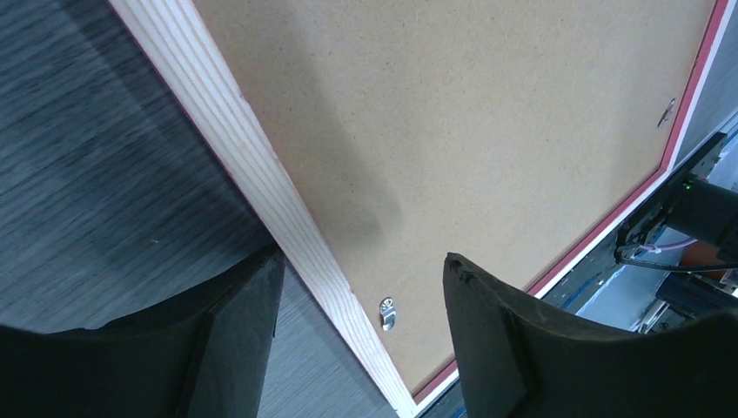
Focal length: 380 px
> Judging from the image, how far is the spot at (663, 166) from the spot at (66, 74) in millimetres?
433
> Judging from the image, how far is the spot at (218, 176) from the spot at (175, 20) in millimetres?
48
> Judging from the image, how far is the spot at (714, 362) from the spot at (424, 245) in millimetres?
154
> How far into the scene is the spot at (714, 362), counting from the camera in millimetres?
37
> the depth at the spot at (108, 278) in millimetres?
117
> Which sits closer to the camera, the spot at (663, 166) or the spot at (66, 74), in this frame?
spot at (66, 74)
